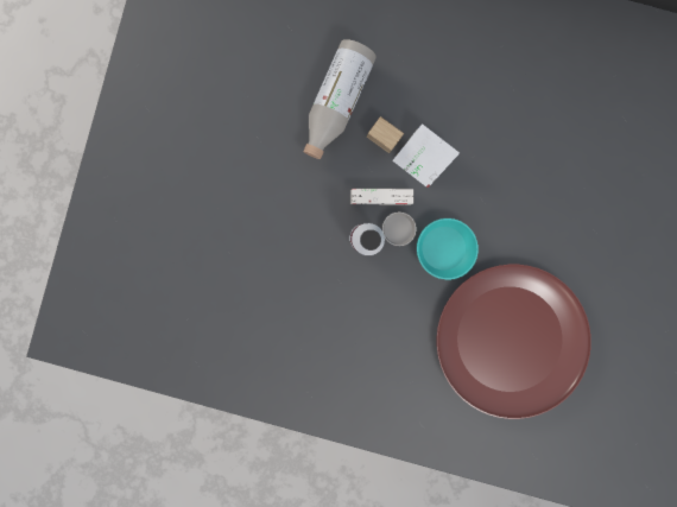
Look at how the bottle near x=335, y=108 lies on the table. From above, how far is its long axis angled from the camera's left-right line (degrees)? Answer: 66
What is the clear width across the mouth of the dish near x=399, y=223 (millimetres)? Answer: 52
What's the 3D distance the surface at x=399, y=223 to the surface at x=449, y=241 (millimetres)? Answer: 88
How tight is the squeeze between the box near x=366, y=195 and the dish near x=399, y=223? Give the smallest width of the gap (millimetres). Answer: 13
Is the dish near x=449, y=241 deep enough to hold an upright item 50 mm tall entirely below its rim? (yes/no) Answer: No
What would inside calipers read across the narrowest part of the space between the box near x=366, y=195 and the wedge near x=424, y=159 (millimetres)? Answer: 21
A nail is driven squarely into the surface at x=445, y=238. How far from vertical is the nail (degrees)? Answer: 0
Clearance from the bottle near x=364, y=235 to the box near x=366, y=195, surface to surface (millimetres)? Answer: 32
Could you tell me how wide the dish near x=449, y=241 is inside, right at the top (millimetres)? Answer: 93
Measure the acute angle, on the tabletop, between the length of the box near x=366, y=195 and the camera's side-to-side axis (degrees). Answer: 0
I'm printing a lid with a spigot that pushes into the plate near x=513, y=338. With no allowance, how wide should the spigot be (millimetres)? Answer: 247
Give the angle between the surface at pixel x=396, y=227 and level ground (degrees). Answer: 0
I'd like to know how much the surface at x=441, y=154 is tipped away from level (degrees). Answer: 40
